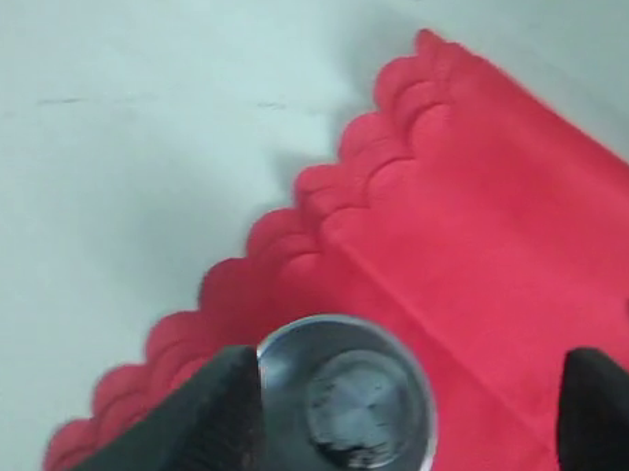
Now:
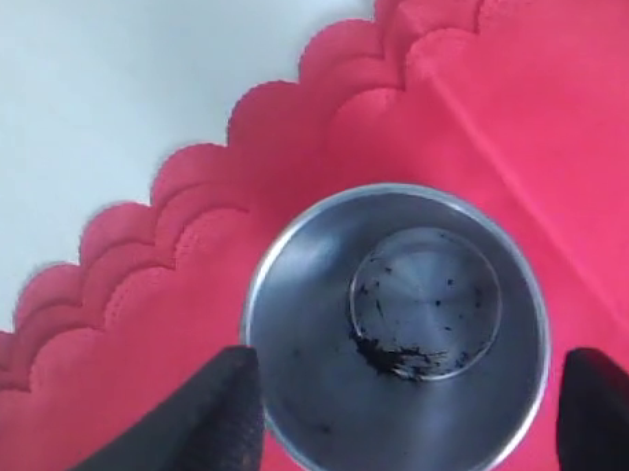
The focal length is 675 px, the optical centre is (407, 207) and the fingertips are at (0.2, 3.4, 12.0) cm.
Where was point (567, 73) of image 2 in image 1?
[434, 229]
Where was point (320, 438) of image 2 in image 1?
out of view
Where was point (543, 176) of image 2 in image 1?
[429, 301]
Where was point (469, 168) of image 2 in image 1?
[377, 303]
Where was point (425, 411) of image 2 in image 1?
out of view
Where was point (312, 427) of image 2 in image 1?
out of view
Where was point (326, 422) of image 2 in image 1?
out of view
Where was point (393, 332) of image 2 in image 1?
[343, 435]
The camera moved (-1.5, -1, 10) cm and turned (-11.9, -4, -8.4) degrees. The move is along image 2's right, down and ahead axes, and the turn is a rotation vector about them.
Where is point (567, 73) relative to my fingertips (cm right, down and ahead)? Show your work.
Match in image 1: (434, 229)
Lens distortion: small
Without the rotation = (434, 229) rotated by (11.9, 4, 8.4) degrees = (489, 95)
Disparity in x = 489 - 567 = -78 px
Pixels from centre = 489 - 407 = 82 px
Depth = (focal length × move right - pixels from centre × move ahead) / disparity = (675 × (-1.5) - 82 × 10) / (-78) = (-1012.5 - 820) / (-78) = -1832.5 / (-78) = 23.5 cm
Right of the camera = (x - centre x) × depth / focal length = (567 - 407) × 23.5 / 675 = 5.6 cm
Down from the camera = (y - centre y) × depth / focal length = (73 - 207) × 23.5 / 675 = -4.7 cm
From the fingertips = (right, down, depth) - fingertips = (5.6, -4.7, 23.5) - (0.2, 3.4, 12.0) = (5.4, -8.1, 11.5) cm
Would closing now pinch that exact spot? no
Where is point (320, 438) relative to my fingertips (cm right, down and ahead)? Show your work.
Match in image 1: out of view, so can't triangulate
Depth by eye ≈ 18.1 cm
Right of the camera = (x - centre x) × depth / focal length = (320 - 407) × 18.1 / 675 = -2.3 cm
Down from the camera = (y - centre y) × depth / focal length = (438 - 207) × 18.1 / 675 = 6.2 cm
From the fingertips = (right, down, depth) - fingertips = (-2.3, 6.2, 18.1) - (0.2, 3.4, 12.0) = (-2.5, 2.8, 6.1) cm
Would closing now pinch that exact spot? no
